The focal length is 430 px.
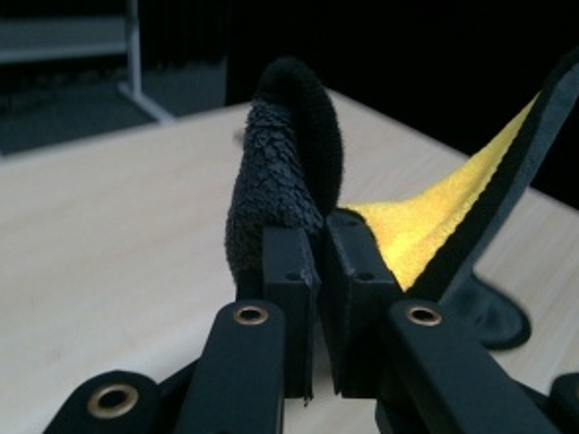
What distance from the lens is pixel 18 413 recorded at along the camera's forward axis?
0.238m

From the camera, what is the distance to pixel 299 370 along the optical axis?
0.081 m

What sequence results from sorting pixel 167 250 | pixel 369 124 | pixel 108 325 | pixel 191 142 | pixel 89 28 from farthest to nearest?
pixel 89 28 > pixel 369 124 > pixel 191 142 > pixel 167 250 > pixel 108 325

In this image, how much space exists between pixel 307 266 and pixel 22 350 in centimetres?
26.9

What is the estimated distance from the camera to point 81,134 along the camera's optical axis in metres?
1.646

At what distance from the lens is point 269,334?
0.067m

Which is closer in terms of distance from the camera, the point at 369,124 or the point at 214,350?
the point at 214,350

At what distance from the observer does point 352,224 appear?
0.348ft

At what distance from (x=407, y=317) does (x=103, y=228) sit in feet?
1.175

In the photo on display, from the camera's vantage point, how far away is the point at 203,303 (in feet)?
1.081

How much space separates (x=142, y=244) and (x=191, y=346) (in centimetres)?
11.6

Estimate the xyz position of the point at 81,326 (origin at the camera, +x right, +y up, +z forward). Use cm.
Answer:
(-14.7, -7.8, 29.2)

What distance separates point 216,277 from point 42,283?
0.134 metres

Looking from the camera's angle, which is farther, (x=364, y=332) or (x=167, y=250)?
(x=167, y=250)

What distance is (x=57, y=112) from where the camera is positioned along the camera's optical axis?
68.93 inches

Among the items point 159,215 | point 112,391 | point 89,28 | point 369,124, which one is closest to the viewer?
point 112,391

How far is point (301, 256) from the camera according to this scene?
0.284ft

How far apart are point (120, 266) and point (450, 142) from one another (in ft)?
2.333

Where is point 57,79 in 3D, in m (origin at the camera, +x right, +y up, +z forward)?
(-1.125, 0.668, 2.004)

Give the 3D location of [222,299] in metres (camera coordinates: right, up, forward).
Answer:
(-0.053, -0.066, 0.336)

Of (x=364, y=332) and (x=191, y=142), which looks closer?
(x=364, y=332)

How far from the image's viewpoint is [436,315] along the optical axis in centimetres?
7.4

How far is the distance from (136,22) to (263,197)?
2037 millimetres
